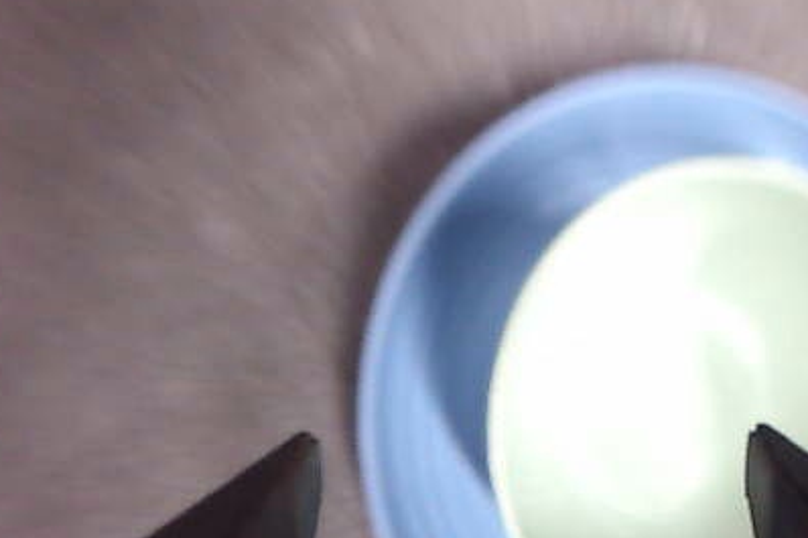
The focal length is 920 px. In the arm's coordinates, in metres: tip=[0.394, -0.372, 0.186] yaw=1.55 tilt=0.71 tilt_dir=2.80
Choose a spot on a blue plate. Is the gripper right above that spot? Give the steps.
Blue plate: pixel (551, 157)
Where the gripper would land: (411, 493)
Error right in the image ≈ 0.038 m
Error up in the image ≈ 0.098 m
Image right, in the arm's axes = (cos(yaw), sin(yaw)) = (cos(1.55), sin(1.55)) = (0.021, 1.000)
Image up, in the arm's axes = (-sin(yaw), cos(yaw)) = (-1.000, 0.021)
Move = error right × image right + error up × image up = 0.038 × (0.021, 1.000) + 0.098 × (-1.000, 0.021) = (-0.097, 0.040) m
New position = tip + move = (0.394, -0.372) + (-0.097, 0.040) = (0.297, -0.332) m
Length of the move = √((-0.097)² + 0.040²) = 0.105 m
Lined up (within 0.02 m)? 0.105 ≥ 0.02, so no
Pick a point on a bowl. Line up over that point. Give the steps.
Bowl: pixel (727, 295)
Where the gripper would land: (411, 493)
Error right in the image ≈ 0.103 m
Error up in the image ≈ 0.062 m
Image right, in the arm's axes = (cos(yaw), sin(yaw)) = (cos(1.55), sin(1.55)) = (0.021, 1.000)
Image up, in the arm's axes = (-sin(yaw), cos(yaw)) = (-1.000, 0.021)
Move = error right × image right + error up × image up = 0.103 × (0.021, 1.000) + 0.062 × (-1.000, 0.021) = (-0.060, 0.104) m
New position = tip + move = (0.394, -0.372) + (-0.060, 0.104) = (0.334, -0.268) m
Length of the move = √((-0.060)² + 0.104²) = 0.120 m
Lined up already (within 0.02 m)? 0.120 ≥ 0.02, so no
